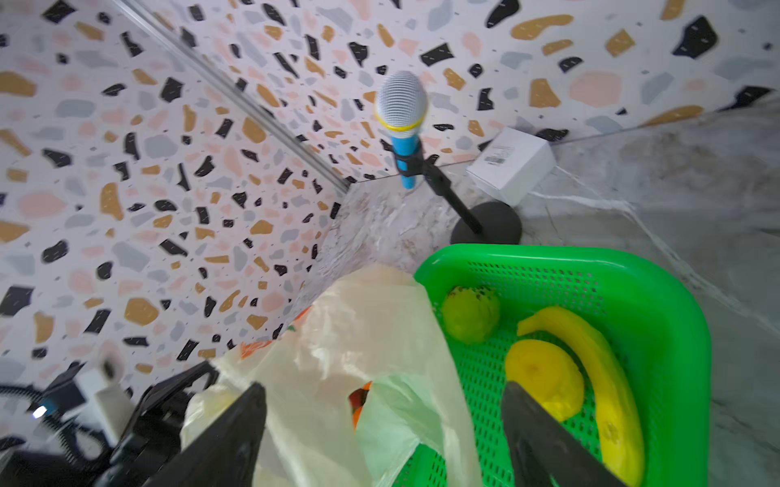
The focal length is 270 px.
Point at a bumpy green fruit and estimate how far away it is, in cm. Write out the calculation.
Location: (471, 314)
Edge pixels: (470, 287), (470, 344)
Size in the image = 344 - 287 = 57 px
Real size: about 6.5 cm
Distance = focal length * real size / size in the image = 270 * 6.5 / 57 = 30.8 cm
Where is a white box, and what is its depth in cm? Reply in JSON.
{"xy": [511, 164], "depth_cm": 41.2}
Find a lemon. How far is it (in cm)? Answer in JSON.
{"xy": [542, 376], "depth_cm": 25.2}
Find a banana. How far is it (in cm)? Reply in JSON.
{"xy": [599, 370], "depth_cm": 24.8}
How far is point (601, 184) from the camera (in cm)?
36.0
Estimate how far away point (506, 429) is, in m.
0.091
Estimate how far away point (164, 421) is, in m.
0.310
